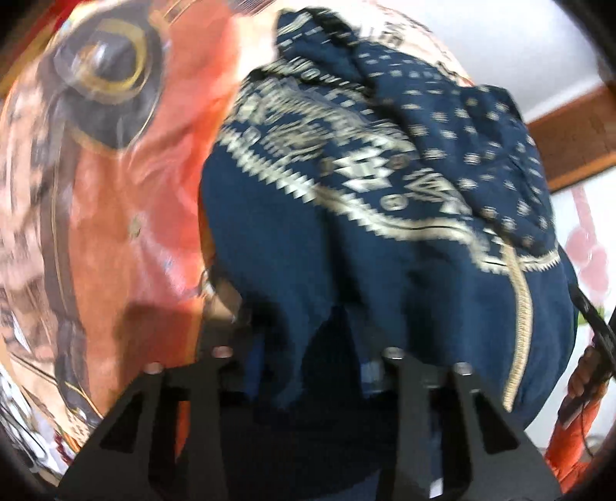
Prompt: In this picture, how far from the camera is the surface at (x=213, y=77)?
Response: ~14.7 cm.

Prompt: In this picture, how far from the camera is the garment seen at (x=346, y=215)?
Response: ~11.9 cm.

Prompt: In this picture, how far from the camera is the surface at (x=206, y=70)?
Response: ~14.1 cm.

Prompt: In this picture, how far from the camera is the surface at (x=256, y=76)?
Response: ~17.3 cm.

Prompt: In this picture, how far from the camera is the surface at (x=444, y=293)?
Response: ~9.8 cm.

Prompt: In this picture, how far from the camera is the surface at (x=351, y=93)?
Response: ~19.3 cm.

